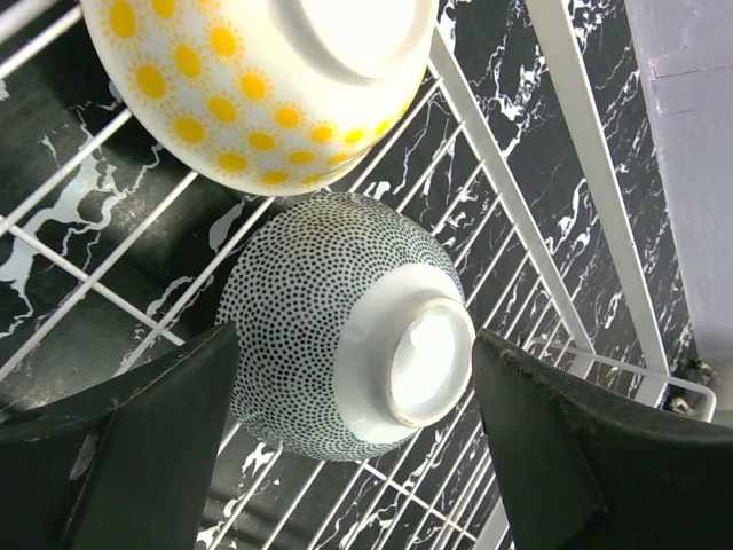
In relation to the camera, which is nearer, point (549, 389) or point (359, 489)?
point (549, 389)

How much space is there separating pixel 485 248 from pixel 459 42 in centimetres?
14.3

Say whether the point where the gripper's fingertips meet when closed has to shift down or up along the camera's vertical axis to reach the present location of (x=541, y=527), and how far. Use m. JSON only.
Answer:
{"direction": "down", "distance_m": 0.032}

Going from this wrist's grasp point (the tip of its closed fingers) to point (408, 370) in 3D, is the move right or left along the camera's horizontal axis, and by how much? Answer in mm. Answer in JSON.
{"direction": "right", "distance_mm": 19}

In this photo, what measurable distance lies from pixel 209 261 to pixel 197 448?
0.363 feet

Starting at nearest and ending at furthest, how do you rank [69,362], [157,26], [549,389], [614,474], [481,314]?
[614,474] → [549,389] → [157,26] → [69,362] → [481,314]

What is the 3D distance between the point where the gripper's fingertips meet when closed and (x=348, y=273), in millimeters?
21

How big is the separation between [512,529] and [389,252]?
0.091 m

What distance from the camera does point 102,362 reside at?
0.186 m

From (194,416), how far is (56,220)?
108 mm

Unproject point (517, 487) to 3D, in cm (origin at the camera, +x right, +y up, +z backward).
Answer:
(3.7, -4.9, -10.4)

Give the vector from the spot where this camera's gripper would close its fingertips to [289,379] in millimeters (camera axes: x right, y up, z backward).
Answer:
(-21, -15, -1)

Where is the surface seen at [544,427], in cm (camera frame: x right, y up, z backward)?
(3.7, -3.0, -8.8)

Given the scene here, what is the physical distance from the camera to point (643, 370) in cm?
33.0

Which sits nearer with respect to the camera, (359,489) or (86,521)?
(86,521)

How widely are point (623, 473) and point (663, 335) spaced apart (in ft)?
2.397

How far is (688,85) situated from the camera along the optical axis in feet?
1.519

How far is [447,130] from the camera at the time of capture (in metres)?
0.293

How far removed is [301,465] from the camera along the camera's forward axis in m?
0.263

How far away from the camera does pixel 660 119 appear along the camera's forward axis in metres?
0.505

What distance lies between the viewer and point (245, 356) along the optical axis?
0.511 ft

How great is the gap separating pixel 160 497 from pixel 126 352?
116 mm

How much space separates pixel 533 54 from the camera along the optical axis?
34.0 cm

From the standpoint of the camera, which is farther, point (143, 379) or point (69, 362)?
point (69, 362)

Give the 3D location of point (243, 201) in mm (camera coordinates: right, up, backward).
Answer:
(-55, 37, -213)

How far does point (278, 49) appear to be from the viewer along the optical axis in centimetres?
11.4

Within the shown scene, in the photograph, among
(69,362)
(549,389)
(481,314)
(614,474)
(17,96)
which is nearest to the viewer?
(614,474)
